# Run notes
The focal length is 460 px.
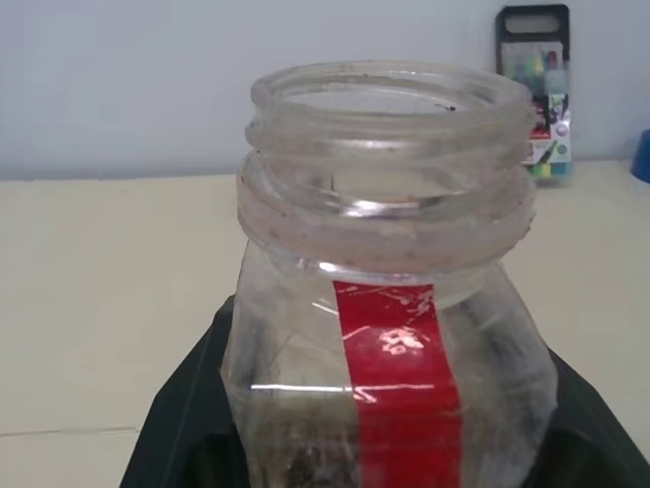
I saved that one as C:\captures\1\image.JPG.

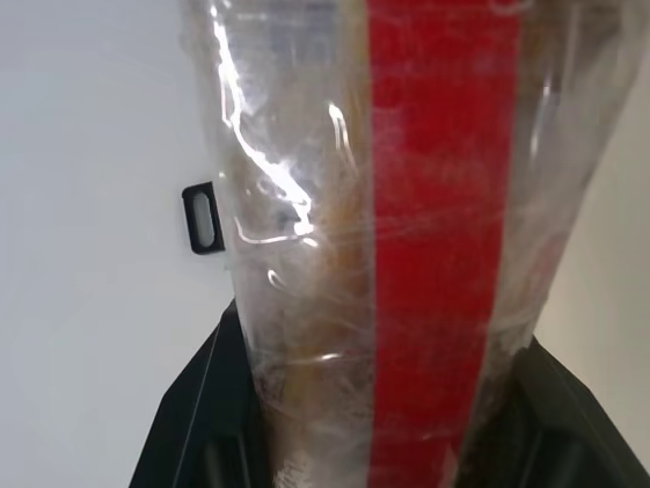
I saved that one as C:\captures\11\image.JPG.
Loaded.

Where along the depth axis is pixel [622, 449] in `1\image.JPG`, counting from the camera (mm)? 63 mm
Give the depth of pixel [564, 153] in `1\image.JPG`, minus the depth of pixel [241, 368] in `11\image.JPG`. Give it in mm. 440 mm
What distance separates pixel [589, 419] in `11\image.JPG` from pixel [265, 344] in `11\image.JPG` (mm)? 46 mm
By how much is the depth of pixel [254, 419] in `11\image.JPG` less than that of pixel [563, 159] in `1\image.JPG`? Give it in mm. 443 mm
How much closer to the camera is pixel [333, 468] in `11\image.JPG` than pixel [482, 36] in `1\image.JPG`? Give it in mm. 465 mm
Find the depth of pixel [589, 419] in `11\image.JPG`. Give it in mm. 63 mm
